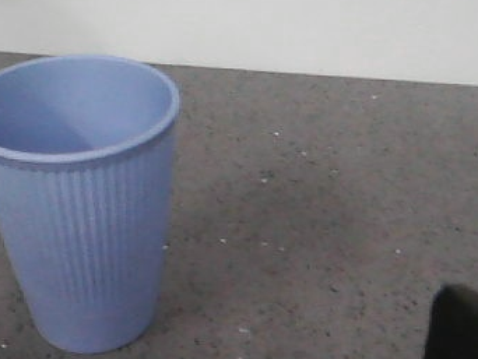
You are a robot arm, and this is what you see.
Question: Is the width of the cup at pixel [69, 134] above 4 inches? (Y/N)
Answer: N

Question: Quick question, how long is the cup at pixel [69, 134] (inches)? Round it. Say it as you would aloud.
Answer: five inches

